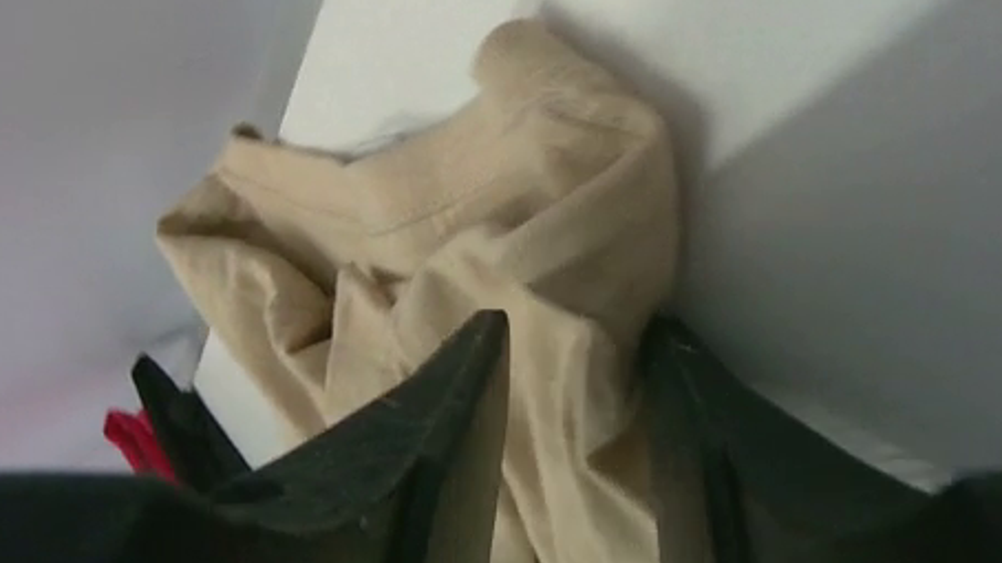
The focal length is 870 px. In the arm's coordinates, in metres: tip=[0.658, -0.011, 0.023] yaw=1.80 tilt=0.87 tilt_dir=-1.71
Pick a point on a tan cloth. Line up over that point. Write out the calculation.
Tan cloth: at (502, 237)
Spot straight below the gripper: (576, 327)
Offset right in the image ≈ -0.018 m
Offset up in the image ≈ 0.010 m
Image right, in the arm's axes = (cos(yaw), sin(yaw)) = (cos(1.80), sin(1.80)) = (-0.227, 0.974)
Image up, in the arm's axes = (-sin(yaw), cos(yaw)) = (-0.974, -0.227)
Move = offset right × image right + offset up × image up = -0.018 × (-0.227, 0.974) + 0.010 × (-0.974, -0.227) = (-0.006, -0.020) m
Goal = tip + move = (0.658, -0.011) + (-0.006, -0.020) = (0.652, -0.031) m
Distance to move = √((-0.006)² + (-0.020)²) = 0.021 m
Lined up before the move (within 0.02 m)? 0.021 ≥ 0.02, so no
